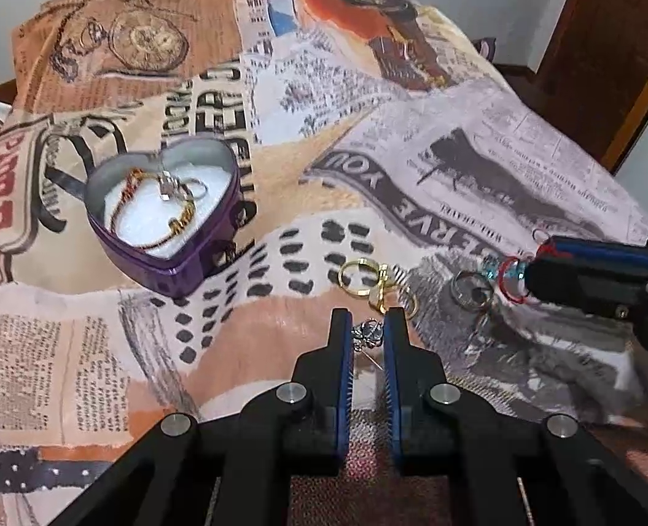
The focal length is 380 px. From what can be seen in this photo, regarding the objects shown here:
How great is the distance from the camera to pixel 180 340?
7.12 inches

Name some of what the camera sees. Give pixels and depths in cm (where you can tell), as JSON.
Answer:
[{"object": "purple heart-shaped tin", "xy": [167, 213], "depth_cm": 20.5}, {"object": "newspaper-print blanket", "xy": [430, 174], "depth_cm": 23.6}, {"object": "silver ring", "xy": [470, 288]}, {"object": "small silver earring", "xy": [368, 332], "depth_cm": 15.5}]

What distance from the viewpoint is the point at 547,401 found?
121 millimetres

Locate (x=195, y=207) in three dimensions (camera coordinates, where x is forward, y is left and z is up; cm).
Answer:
(21.0, 7.5, 3.1)

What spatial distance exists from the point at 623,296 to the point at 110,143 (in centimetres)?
31.9

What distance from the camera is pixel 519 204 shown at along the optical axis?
0.773 ft

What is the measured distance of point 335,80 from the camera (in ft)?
1.076

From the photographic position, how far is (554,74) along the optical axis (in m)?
1.630

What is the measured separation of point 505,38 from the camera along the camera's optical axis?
1.615 m

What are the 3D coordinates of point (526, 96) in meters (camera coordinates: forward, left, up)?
(1.729, -1.111, 0.920)

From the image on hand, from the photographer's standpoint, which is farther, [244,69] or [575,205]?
[244,69]

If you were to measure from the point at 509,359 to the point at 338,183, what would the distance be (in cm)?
13.0

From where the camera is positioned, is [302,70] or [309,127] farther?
[302,70]

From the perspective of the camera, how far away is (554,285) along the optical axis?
10.9 centimetres

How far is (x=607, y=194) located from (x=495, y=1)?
69.89 inches

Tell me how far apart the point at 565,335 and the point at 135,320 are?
0.212m

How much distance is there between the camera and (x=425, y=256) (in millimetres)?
187

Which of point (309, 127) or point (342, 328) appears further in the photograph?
point (309, 127)
